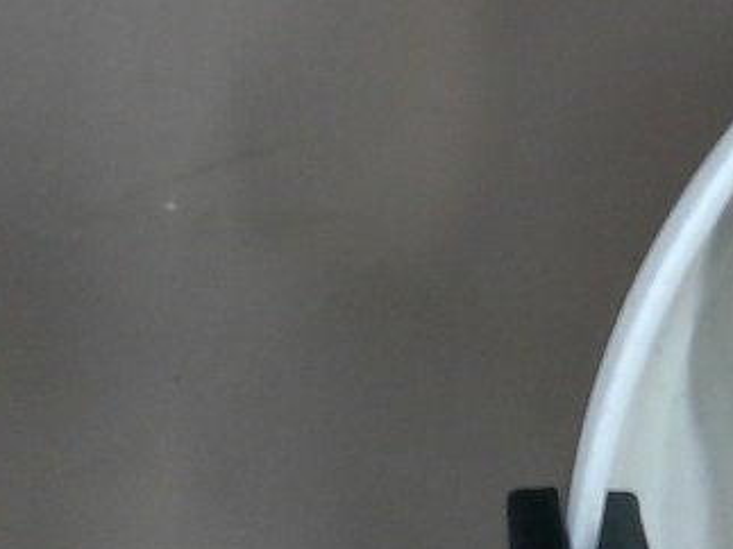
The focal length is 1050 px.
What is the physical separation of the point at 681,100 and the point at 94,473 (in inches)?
4.36

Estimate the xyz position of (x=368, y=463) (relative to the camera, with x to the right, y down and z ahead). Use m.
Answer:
(0.001, 0.032, 0.181)

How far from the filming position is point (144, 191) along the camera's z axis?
0.519 feet

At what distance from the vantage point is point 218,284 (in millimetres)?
165

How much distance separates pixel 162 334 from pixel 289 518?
0.040 metres

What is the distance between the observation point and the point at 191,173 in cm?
15.8

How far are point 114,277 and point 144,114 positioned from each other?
0.026 meters

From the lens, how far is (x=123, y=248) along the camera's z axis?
16.1 centimetres

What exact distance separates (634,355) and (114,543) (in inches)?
3.55

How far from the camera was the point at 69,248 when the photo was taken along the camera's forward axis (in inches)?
6.30

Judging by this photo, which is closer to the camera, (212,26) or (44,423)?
(212,26)

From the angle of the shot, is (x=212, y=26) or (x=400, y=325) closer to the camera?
(x=212, y=26)

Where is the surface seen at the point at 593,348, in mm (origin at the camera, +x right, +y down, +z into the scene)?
(39, 13, 178)

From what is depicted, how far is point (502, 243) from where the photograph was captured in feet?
0.553

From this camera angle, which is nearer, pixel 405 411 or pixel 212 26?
pixel 212 26

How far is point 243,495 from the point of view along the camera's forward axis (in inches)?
7.12

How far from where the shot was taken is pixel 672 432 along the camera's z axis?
162mm

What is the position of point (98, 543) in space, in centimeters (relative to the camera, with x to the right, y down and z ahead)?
(-4.3, 4.3, 18.1)

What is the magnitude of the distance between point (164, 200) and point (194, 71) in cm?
2.0

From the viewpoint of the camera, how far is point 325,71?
0.506ft
